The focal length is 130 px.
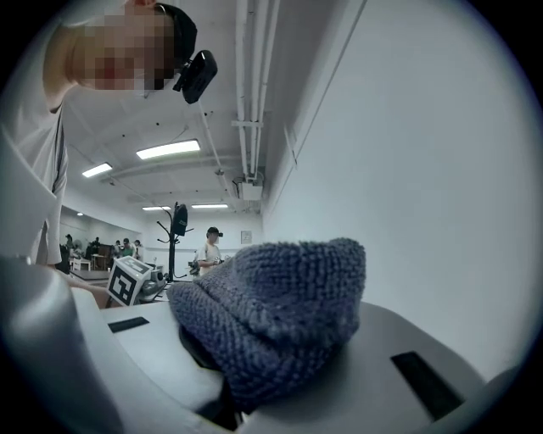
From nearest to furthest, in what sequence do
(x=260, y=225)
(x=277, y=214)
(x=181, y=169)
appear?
(x=277, y=214)
(x=181, y=169)
(x=260, y=225)

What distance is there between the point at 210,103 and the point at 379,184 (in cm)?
267.5

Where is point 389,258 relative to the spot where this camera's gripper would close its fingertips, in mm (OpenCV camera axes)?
(430, 93, 251)

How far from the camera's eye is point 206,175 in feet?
11.12

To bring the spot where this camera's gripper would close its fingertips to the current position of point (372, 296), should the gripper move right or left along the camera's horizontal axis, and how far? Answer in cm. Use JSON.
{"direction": "right", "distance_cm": 42.9}

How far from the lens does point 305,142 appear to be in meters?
1.05

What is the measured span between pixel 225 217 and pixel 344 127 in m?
5.30

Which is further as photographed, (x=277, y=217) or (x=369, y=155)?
(x=277, y=217)

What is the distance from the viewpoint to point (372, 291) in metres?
0.41

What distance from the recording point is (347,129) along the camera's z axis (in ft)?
1.73

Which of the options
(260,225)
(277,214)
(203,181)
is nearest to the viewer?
(277,214)

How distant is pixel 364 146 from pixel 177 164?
378.9 centimetres

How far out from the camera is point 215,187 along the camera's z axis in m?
4.03

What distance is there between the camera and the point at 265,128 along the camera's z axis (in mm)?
2187

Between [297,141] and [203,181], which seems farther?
[203,181]

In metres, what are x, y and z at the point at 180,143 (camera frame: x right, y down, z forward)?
(-1.390, -1.130, 1.550)

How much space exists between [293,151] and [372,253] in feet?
4.11

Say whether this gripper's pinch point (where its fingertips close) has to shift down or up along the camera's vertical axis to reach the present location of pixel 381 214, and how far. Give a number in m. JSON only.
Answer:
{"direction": "up", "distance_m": 0.064}

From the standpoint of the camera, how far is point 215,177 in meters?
3.52

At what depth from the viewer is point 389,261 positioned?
35.7 centimetres

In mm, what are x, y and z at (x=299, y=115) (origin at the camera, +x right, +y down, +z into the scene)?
(292, -1095, 1147)

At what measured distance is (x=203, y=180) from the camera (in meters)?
3.59

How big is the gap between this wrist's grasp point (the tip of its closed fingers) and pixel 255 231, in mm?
5398

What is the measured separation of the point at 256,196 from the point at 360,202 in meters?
3.25

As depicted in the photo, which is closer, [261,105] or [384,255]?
[384,255]

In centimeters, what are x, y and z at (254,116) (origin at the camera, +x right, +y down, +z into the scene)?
(-21.3, -122.6, 130.9)

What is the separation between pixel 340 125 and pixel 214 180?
12.400 ft
